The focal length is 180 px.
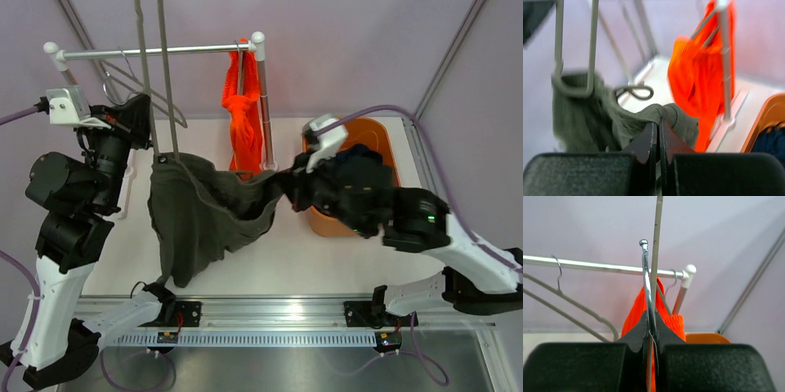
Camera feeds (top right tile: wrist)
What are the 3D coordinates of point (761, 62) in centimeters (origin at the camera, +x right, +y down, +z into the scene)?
(45.3, -15.2, 72.5)

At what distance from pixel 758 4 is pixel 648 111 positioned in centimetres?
65.0

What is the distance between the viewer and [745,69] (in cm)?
80.4

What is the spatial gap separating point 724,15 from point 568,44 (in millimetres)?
610

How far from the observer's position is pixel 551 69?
716 mm

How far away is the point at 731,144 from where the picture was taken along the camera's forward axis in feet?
2.11

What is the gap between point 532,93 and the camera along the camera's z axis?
0.69 metres

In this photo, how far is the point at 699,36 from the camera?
0.51 m

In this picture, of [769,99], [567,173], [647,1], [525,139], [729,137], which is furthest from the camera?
[647,1]

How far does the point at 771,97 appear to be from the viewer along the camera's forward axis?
0.53m

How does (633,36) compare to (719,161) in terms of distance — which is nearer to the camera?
(719,161)

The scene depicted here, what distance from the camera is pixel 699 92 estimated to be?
490 millimetres

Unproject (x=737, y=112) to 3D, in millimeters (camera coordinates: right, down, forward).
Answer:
(340, 56, 711)

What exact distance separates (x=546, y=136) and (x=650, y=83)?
1.826 ft

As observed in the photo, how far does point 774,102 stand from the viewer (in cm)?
54.8

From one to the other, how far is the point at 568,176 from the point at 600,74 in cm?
90.8

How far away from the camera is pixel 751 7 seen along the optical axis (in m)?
0.60

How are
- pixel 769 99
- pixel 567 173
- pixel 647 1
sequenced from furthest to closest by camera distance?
pixel 647 1
pixel 769 99
pixel 567 173

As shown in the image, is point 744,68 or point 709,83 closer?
point 709,83

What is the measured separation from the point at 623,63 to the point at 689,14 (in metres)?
0.39

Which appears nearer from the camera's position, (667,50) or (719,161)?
(719,161)

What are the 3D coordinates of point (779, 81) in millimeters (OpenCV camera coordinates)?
(539, -73, 734)

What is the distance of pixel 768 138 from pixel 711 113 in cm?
19.1
